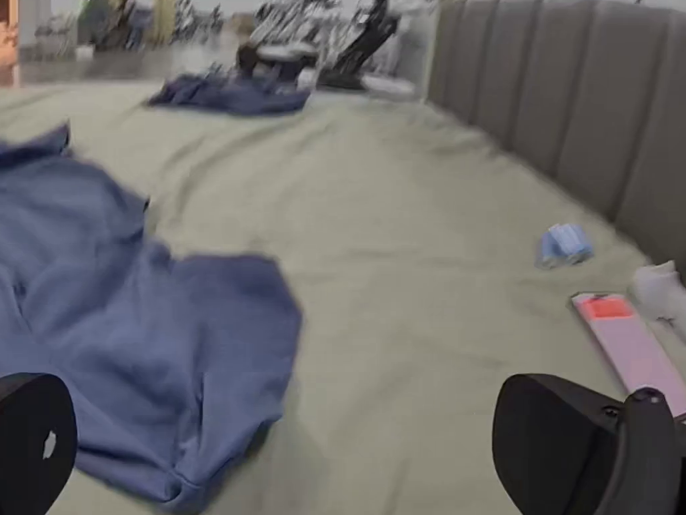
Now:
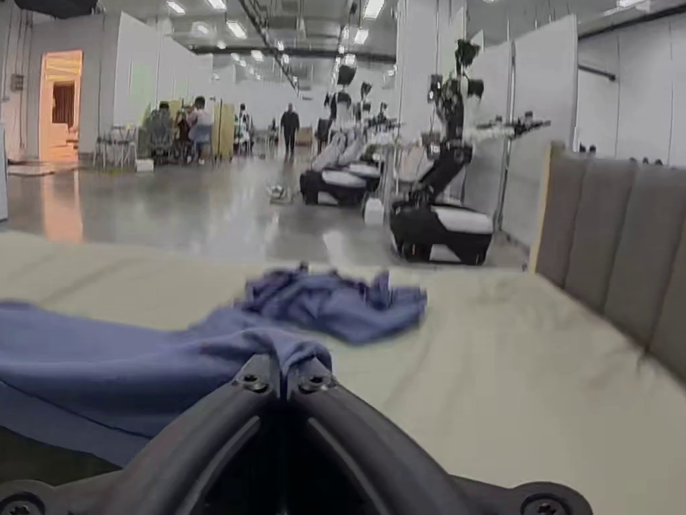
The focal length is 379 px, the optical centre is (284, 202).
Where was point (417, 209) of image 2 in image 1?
[341, 73]
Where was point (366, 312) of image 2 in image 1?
[255, 95]
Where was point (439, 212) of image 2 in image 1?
[363, 78]
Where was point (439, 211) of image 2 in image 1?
[364, 77]
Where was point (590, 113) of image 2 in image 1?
hidden
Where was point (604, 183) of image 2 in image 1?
[475, 16]
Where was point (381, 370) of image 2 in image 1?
[258, 125]
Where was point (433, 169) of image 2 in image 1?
[360, 38]
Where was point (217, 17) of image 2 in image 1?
out of view
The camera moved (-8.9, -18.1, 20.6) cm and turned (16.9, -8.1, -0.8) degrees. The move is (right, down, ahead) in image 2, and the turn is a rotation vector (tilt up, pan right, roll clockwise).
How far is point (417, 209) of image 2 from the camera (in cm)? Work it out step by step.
Match in image 1: (341, 73)
Lens distortion: small
Corrected for the turn = (341, 73) rotated by (-16.9, 8.1, 0.8) degrees = (394, 189)
Disparity in x = 394 − 417 = -23 px
Pixels from centre = 394 − 284 = 110 px
Depth = (focal length × move right − pixels from centre × move ahead) / disparity = (379 × (-8.9) − 110 × 20.6) / (-23) = (-3373.1 − 2266) / (-23) = -5639.1 / (-23) = 245.2 cm
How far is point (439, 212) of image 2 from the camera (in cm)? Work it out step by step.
Match in image 1: (363, 78)
Lens distortion: too large to triangulate
Depth by eye ≈ 236.7 cm
